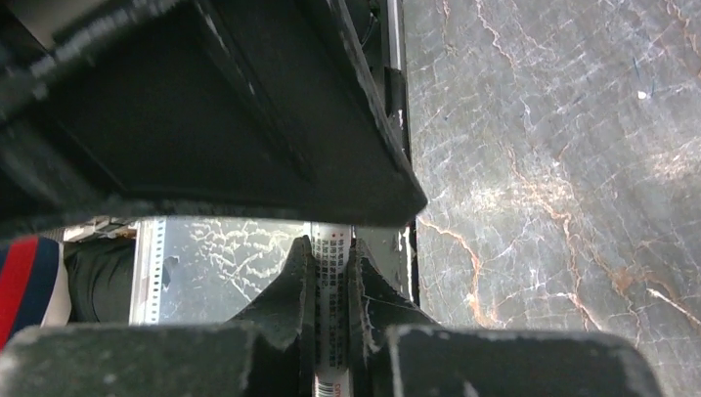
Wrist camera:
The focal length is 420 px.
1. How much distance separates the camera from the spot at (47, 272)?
86.2 cm
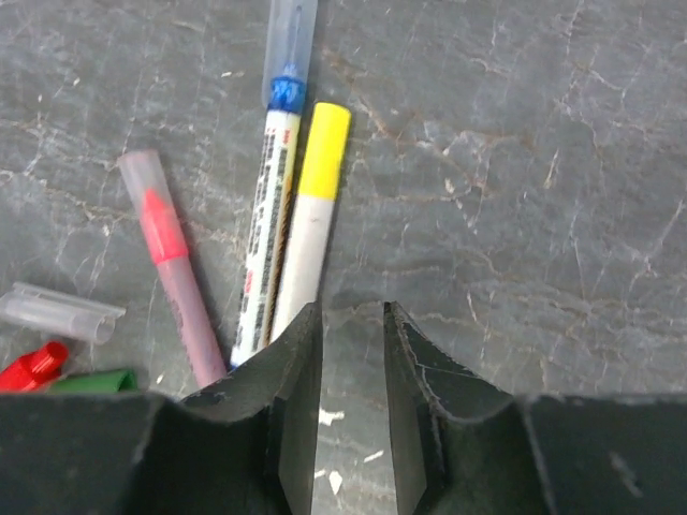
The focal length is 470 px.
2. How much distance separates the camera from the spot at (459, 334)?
15.8 cm
